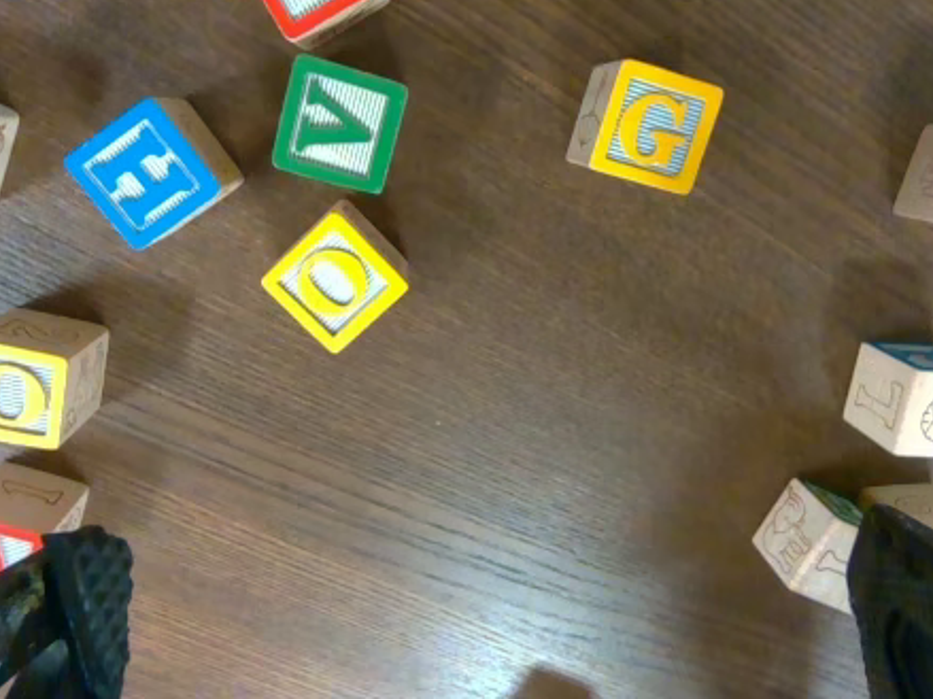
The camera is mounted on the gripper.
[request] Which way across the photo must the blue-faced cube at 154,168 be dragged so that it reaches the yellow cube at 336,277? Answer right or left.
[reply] Right
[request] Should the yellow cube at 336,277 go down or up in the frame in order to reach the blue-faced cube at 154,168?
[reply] Up
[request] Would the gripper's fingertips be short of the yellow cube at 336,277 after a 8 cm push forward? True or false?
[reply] True
